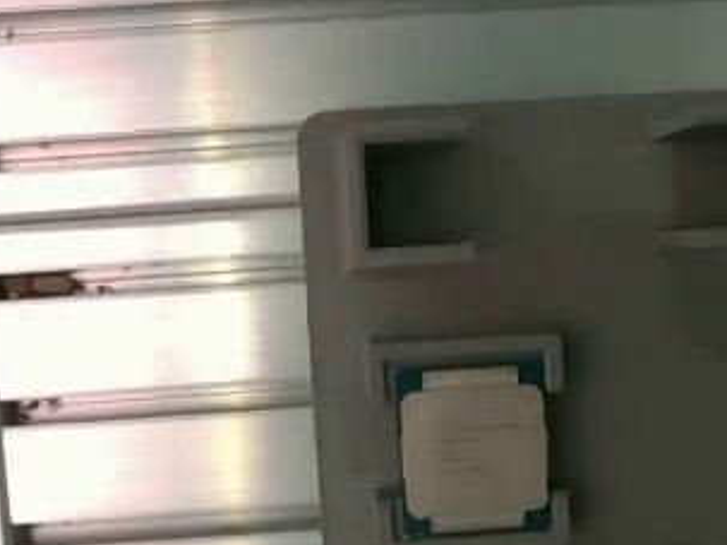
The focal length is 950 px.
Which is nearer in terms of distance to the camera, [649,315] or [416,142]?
[416,142]

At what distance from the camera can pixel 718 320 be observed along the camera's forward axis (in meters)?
0.293

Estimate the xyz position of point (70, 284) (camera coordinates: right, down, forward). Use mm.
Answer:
(-91, 4, 299)

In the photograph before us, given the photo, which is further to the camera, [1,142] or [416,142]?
[1,142]

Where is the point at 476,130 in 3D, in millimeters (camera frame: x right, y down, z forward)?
(34, -43, 289)

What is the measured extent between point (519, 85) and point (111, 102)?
0.126 m

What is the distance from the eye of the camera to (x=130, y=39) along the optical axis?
0.961ft

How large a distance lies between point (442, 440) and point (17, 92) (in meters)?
0.167

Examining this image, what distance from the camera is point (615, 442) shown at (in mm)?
294

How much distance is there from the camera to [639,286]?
29.2 cm

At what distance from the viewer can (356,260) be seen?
0.253m

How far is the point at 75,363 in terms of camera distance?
298 millimetres

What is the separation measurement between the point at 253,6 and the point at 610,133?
0.116m

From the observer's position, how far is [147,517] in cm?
30.1

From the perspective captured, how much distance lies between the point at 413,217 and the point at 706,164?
0.300 feet

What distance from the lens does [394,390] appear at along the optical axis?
280mm

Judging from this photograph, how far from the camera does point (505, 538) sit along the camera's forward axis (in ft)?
0.929

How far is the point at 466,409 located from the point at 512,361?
2.0cm

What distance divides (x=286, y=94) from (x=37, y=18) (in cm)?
8.0

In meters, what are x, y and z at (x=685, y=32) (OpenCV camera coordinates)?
(0.100, -0.075, 0.294)

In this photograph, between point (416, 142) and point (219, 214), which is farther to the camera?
point (219, 214)
